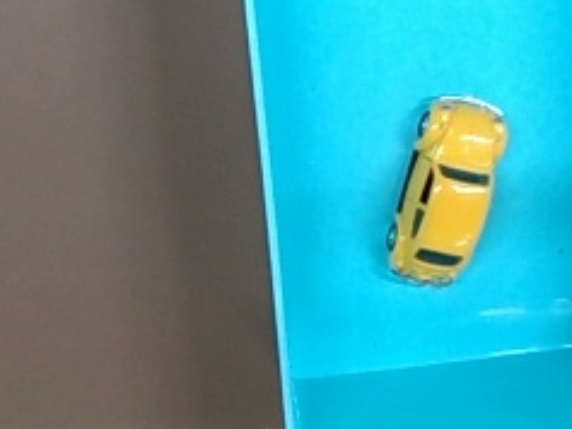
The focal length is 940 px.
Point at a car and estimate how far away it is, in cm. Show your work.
Pixel: (447, 225)
Endpoints: (424, 285), (471, 100)
Span in pixels = √((471 − 424)² + (285 − 100)²) = 191 px
True span ≈ 11.0 cm
Depth = focal length × true span ÷ span in pixels = 940 × 11.0 ÷ 191 = 54.1 cm
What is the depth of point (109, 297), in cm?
57.3
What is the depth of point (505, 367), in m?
0.567
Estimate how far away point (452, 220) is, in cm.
52.6
